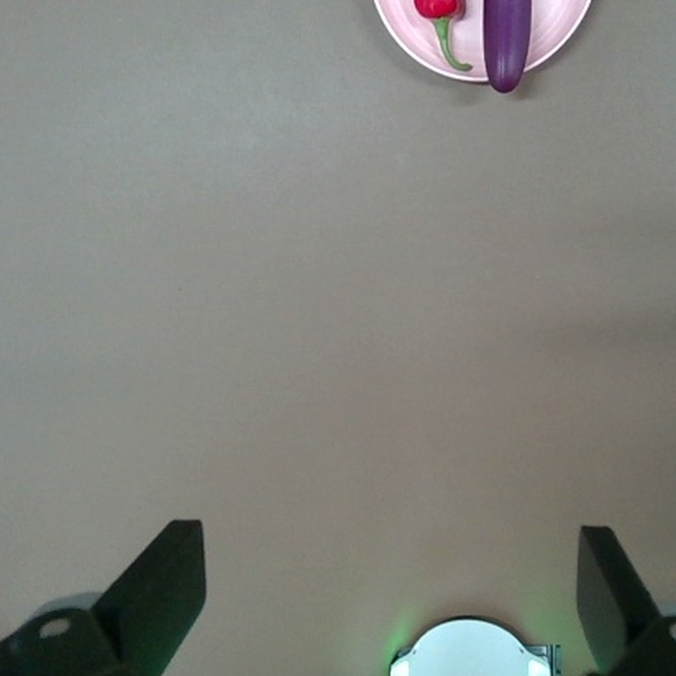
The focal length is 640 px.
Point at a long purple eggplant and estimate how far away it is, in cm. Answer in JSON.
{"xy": [501, 27], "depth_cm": 52.8}
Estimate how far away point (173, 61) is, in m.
0.602
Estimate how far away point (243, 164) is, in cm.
62.3
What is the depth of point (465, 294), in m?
0.644
